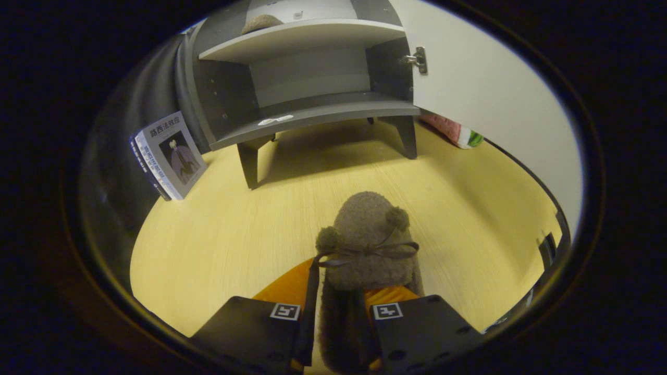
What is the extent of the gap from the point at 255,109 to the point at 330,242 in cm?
45.5

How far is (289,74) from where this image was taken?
350mm

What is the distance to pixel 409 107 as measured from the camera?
222 mm

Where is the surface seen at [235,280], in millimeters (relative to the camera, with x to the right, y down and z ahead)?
(-132, 129, 164)

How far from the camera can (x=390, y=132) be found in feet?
1.486

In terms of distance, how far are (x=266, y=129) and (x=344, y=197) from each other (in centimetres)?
16.8

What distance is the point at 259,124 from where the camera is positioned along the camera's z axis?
0.231 meters

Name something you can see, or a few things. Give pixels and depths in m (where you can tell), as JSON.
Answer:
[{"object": "metal hinge", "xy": [418, 59]}, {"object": "brown fuzzy shoe", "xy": [367, 245]}, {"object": "yellow wooden table", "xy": [224, 234], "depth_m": 0.226}, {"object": "grey shoe cabinet", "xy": [312, 112], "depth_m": 0.241}, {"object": "book", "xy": [169, 154]}]

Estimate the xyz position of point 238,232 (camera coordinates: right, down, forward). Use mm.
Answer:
(-153, 67, 228)

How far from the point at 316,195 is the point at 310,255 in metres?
0.117

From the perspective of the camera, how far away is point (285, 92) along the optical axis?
393mm

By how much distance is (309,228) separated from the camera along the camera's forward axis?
0.742 feet

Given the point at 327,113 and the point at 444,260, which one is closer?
the point at 444,260

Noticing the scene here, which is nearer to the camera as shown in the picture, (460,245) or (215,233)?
(460,245)

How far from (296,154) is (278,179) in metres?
0.108

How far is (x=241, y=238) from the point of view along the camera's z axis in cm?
21.9

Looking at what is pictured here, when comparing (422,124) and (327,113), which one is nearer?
(327,113)

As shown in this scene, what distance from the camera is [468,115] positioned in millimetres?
132
